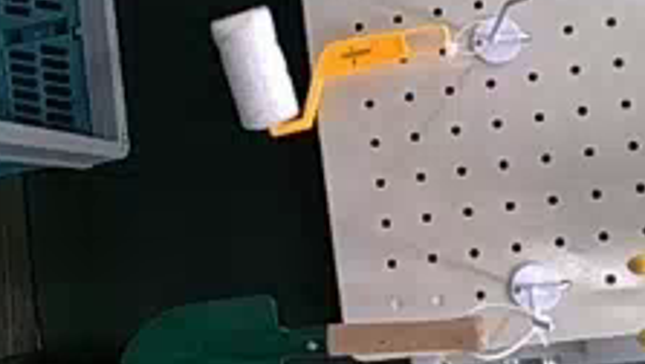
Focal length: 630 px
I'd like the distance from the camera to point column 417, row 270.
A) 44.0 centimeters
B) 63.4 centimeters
A) 44.0 centimeters
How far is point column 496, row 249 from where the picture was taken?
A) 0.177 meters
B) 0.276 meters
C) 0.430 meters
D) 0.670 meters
C) 0.430 meters
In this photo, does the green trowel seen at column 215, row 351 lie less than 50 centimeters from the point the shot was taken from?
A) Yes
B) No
A) Yes
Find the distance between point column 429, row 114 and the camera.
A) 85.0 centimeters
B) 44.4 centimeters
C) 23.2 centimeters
B) 44.4 centimeters
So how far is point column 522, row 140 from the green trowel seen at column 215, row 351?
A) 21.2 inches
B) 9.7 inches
B) 9.7 inches
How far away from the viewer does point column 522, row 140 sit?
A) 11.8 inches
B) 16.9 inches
B) 16.9 inches
